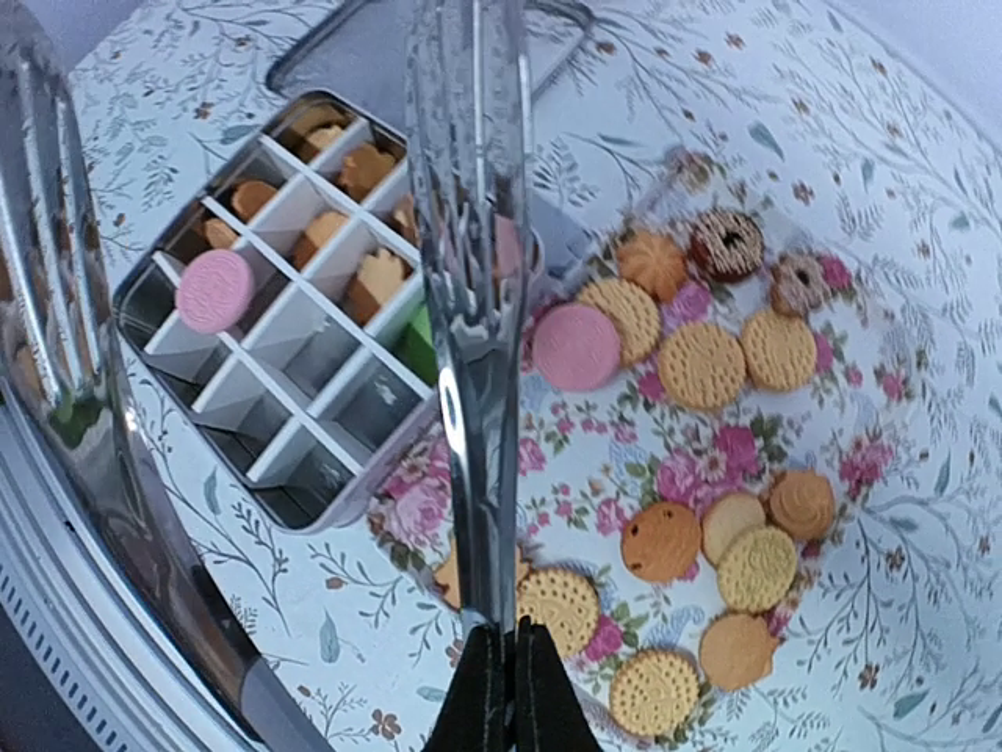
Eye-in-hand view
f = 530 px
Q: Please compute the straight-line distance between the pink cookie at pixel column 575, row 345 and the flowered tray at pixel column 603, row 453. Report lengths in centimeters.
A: 5.7 centimeters.
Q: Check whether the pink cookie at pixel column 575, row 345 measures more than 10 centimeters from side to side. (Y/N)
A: N.
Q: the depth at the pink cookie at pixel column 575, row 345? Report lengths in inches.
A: 10.5 inches.
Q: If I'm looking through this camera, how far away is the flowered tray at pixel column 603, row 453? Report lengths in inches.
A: 10.6 inches.
